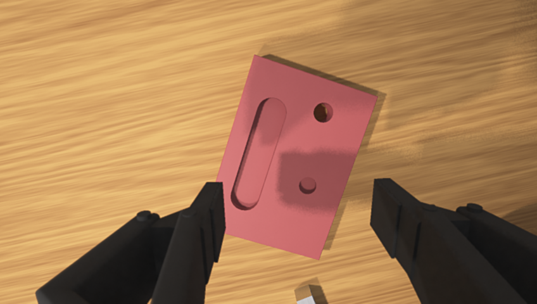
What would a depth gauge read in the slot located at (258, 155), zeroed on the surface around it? about 0.6 centimeters
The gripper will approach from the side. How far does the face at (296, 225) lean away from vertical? about 90 degrees
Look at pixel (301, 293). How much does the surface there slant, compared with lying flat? about 90 degrees
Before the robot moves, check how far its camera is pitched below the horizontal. about 81 degrees
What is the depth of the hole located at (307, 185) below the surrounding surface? about 0.4 centimeters
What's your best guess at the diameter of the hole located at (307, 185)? about 1.1 centimeters
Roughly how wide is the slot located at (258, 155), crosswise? about 1.9 centimeters
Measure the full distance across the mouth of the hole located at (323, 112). about 1.2 centimeters
